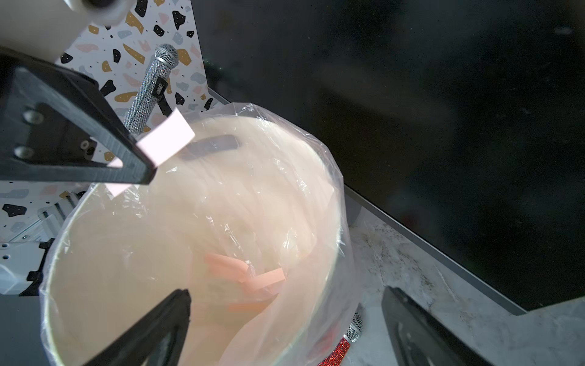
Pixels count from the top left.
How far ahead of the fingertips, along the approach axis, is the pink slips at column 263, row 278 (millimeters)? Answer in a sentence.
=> Looking down the gripper's axis, the fingertips are behind the pink slips at column 263, row 278 by 188 millimeters.
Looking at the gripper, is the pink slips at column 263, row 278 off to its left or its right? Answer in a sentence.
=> Horizontally, the pink slips at column 263, row 278 is offset from the gripper to the left.
